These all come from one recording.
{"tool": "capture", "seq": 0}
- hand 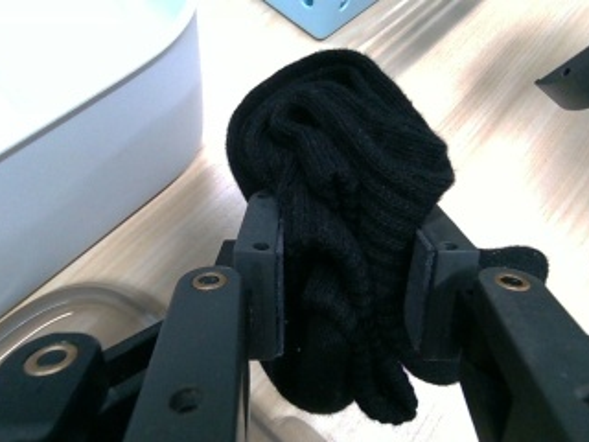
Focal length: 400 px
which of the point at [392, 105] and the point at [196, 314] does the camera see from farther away point at [392, 105]
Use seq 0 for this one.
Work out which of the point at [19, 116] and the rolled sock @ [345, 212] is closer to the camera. rolled sock @ [345, 212]
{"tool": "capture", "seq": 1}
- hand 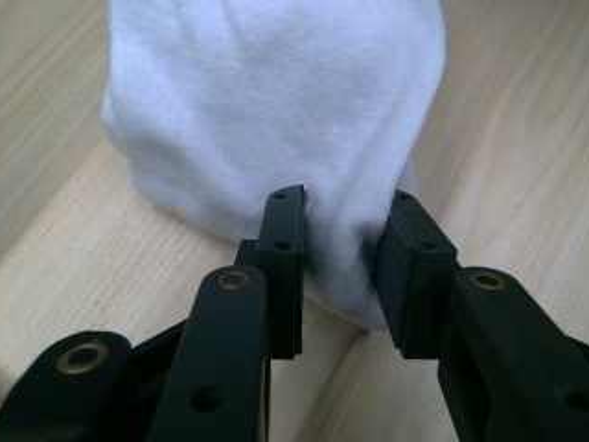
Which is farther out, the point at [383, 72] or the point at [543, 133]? point at [543, 133]
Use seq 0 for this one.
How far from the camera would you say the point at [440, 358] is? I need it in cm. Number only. 8.3
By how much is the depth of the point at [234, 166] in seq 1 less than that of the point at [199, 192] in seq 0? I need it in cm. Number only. 8.5
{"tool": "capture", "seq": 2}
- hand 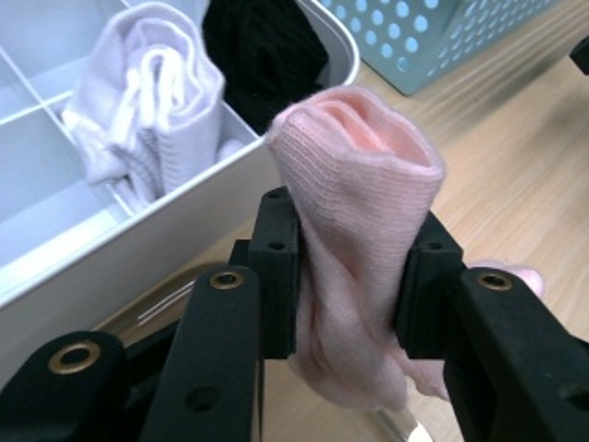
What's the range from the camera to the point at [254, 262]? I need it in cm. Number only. 8.0
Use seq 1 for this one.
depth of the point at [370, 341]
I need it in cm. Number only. 11.1
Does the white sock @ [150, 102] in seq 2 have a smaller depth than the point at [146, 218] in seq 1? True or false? False
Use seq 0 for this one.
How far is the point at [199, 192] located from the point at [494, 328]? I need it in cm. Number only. 14.5
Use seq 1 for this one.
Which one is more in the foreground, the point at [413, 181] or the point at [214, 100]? point at [214, 100]
